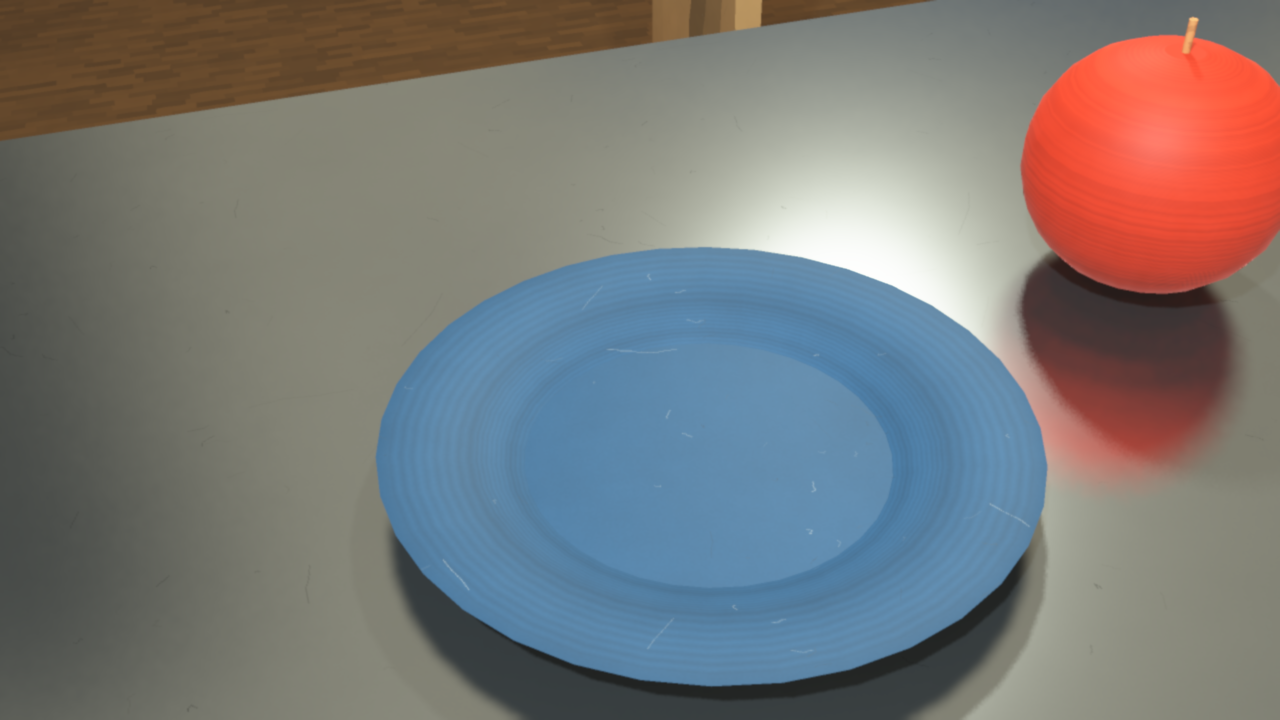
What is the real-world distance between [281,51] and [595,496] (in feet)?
7.910

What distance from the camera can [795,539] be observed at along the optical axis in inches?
13.40

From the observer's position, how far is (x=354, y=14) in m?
2.720

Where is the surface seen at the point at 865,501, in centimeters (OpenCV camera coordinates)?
(5.9, 3.7, 35.1)

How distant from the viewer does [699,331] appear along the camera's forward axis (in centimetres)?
40.9

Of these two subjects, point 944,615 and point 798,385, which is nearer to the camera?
point 944,615

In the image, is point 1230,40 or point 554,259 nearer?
point 554,259

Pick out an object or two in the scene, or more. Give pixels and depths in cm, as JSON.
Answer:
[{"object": "plate", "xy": [711, 466], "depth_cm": 36.3}]

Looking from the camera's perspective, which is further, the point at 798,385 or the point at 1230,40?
the point at 1230,40

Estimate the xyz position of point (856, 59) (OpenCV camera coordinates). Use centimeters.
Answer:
(9.3, -12.9, 57.7)

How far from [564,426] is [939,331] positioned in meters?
0.114

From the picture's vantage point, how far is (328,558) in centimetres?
34.2

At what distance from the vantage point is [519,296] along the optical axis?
1.349 ft

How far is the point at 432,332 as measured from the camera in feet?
1.379

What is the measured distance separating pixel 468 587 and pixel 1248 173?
249mm

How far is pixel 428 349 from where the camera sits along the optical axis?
0.389 m

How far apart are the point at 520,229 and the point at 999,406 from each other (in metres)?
0.183

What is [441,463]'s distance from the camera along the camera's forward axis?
353 millimetres
